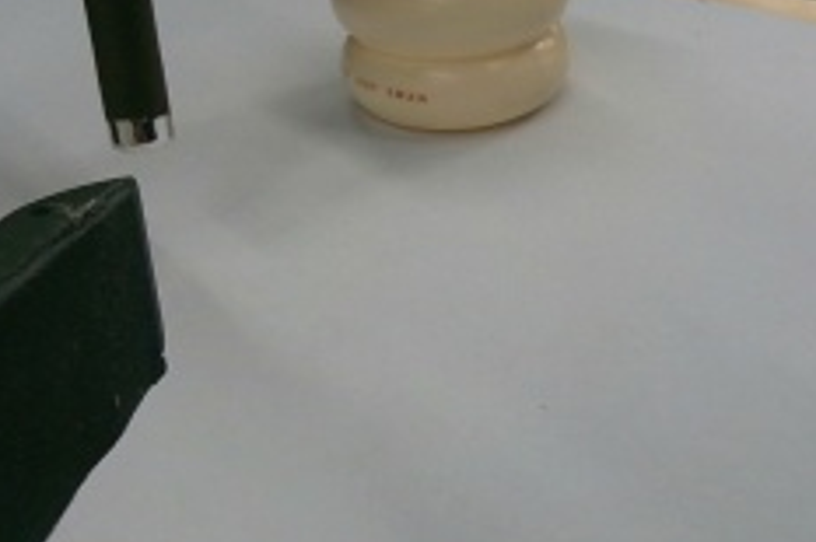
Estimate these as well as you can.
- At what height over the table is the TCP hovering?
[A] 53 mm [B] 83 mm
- [B] 83 mm
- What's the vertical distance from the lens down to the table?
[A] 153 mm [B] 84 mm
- [A] 153 mm
